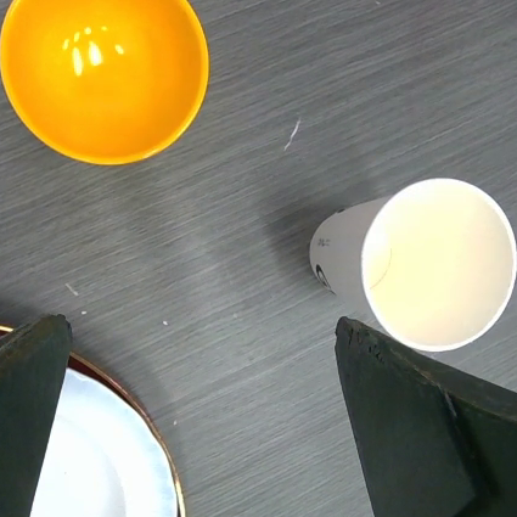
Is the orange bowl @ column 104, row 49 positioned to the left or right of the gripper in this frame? left
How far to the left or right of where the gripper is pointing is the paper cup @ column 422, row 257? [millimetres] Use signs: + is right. 139
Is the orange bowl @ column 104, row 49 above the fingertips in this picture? yes
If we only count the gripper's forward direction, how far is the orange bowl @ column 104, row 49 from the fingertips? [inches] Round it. 8
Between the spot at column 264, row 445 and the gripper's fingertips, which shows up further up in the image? the gripper's fingertips
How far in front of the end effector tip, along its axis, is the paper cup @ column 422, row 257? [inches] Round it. 5
